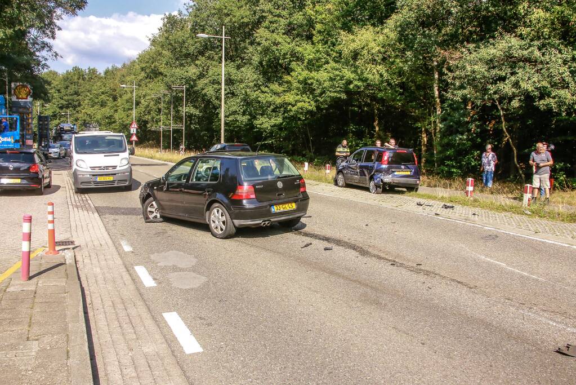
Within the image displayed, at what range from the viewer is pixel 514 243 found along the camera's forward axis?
9031 millimetres

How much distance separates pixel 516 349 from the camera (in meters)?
4.34

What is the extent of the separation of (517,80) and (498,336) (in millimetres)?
13558

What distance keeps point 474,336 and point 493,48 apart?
1488cm

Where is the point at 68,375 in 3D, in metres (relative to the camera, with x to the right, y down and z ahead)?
(-1.60, 1.33, 3.52)

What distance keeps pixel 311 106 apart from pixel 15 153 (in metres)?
18.5

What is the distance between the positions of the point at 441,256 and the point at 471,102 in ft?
51.8

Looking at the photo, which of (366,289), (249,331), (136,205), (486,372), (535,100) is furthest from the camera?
(535,100)

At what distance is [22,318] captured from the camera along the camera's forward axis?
4.57 metres

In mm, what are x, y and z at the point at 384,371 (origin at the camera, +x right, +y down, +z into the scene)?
(775, 1433, 3871)

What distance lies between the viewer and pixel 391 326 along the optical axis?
4.82 m

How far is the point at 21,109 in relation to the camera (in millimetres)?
28703

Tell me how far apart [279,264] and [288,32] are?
3344 centimetres

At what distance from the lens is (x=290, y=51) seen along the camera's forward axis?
3559 centimetres

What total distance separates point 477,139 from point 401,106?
6612 millimetres

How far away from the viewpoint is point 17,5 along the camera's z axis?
74.8 ft

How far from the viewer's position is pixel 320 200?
49.0 ft

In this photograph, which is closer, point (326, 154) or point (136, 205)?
point (136, 205)

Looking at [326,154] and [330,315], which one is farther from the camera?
[326,154]

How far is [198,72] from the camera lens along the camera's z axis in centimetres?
4856

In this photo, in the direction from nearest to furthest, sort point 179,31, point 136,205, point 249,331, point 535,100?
point 249,331 < point 136,205 < point 535,100 < point 179,31

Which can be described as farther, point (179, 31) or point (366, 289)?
point (179, 31)

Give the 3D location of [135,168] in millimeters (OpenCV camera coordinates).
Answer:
(-9151, -1452, 29000)
